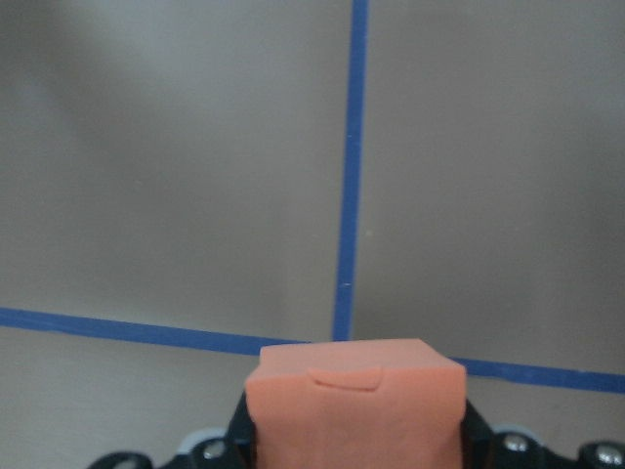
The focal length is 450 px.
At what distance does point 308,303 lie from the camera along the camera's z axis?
24.6cm

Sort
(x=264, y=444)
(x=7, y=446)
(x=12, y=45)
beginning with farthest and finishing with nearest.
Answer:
(x=12, y=45)
(x=7, y=446)
(x=264, y=444)

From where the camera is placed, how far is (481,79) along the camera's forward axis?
0.265 m

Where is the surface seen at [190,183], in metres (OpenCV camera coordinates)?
(-0.070, -0.030, 0.257)

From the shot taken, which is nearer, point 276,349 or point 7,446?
point 276,349

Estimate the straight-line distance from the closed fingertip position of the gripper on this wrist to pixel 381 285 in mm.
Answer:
95

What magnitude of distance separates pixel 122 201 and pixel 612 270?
10.80 inches

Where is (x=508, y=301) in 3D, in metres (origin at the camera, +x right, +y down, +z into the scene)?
(0.105, 0.035, 0.245)

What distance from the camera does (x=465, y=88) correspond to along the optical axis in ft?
0.866

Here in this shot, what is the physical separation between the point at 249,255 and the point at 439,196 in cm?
11.1

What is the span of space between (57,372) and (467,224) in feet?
0.778

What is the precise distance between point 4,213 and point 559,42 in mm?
336

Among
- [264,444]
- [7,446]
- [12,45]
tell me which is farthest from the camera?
[12,45]

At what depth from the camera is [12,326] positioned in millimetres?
246

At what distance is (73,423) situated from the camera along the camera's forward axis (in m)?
0.239

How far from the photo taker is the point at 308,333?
24.4cm

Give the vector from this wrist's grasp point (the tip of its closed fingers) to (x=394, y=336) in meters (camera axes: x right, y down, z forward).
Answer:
(0.031, -0.004, 0.083)

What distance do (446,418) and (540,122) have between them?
0.203 metres

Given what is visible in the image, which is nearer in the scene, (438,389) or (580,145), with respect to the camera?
(438,389)

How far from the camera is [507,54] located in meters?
0.267

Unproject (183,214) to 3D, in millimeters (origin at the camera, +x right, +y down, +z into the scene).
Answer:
(-73, -12, 255)

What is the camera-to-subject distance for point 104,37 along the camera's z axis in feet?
0.893

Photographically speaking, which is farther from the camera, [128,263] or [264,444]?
[128,263]

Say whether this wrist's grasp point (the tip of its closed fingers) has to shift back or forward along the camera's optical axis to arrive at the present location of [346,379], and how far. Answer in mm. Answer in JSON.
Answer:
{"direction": "back", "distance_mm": 38}

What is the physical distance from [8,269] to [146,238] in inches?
3.07

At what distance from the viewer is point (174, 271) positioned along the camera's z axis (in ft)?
0.820

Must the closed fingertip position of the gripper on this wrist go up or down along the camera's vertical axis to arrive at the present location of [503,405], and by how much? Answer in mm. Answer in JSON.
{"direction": "down", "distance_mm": 31}
